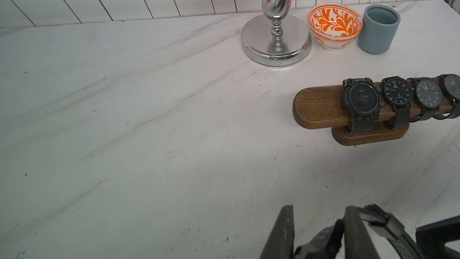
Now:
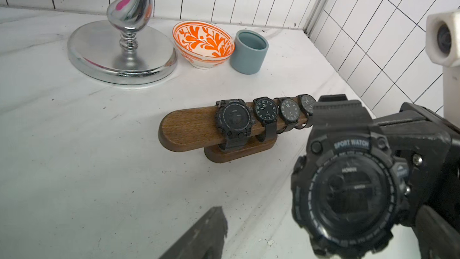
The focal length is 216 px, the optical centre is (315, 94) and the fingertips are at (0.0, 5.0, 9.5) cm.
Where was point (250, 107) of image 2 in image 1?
[379, 87]
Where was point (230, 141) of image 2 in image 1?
[355, 124]
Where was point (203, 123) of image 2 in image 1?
[330, 102]
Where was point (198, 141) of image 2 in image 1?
[325, 120]
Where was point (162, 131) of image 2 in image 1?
[295, 107]
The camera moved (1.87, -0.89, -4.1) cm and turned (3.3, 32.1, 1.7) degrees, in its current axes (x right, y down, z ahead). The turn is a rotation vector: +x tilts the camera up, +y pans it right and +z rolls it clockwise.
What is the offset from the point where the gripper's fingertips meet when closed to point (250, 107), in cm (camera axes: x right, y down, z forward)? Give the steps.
Match in image 1: (379, 87)
Lens distortion: small
With the camera's turn undone = (379, 87) rotated by (-3.3, -32.1, -1.7) degrees = (255, 100)
Disparity in y = 100 - 107 = -7 px, too small to triangulate
Depth ≈ 34.2 cm
Right of the camera ≈ -10.3 cm
Down from the camera ≈ 1.9 cm
From the fingertips = (right, down, depth) - fingertips = (-10.3, 1.9, 34.2) - (0.0, 5.0, 9.5) = (-10.3, -3.1, 24.7) cm
Would closing now pinch that exact spot? no
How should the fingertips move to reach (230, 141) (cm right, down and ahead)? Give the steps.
Match in image 1: (355, 124)
Lens distortion: small
With the camera's turn undone = (355, 124) rotated by (-3.3, -32.1, -1.7) degrees = (230, 140)
Disparity in y = 140 - 141 = -1 px, too small to triangulate
Depth ≈ 29.6 cm
Right of the camera ≈ -11.8 cm
Down from the camera ≈ 6.0 cm
From the fingertips = (right, down, depth) - fingertips = (-11.8, 6.0, 29.6) - (0.0, 5.0, 9.5) = (-11.8, 1.0, 20.1) cm
Would closing now pinch that exact spot? no
